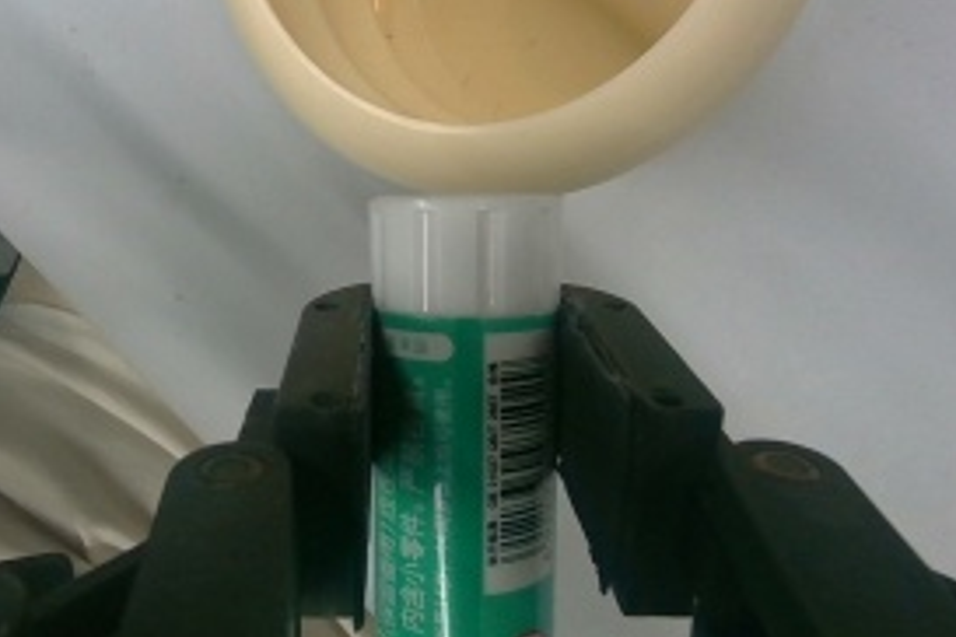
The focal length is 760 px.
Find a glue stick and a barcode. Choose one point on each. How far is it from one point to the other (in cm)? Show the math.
Glue stick: pixel (463, 246), depth ≈ 8.7 cm
Barcode: pixel (520, 449), depth ≈ 8.9 cm
Gap across the image ≈ 2.5 cm
Depth gap = 8.9 − 8.7 = 0.2 cm
Distance = √(gap across the image² + depth gap²) = √(2.5² + 0.2²) = 2.5 cm
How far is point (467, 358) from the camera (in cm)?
8.8
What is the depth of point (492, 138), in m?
0.119
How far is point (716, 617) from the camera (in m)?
0.071
